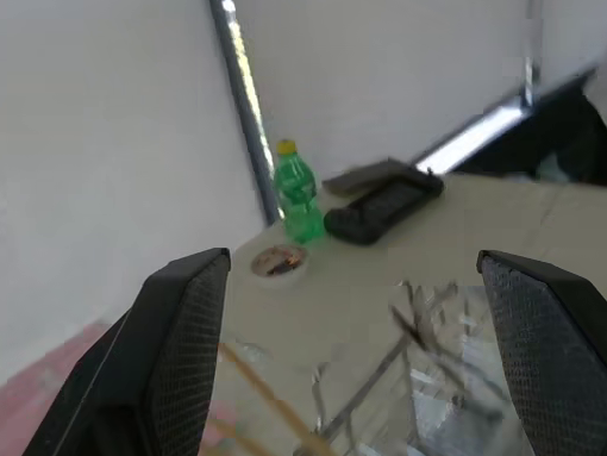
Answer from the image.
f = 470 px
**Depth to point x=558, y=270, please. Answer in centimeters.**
8.1

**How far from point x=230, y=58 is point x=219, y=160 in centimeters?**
19.1

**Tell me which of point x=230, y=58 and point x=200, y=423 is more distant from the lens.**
point x=230, y=58

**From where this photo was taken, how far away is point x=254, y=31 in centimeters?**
90.9

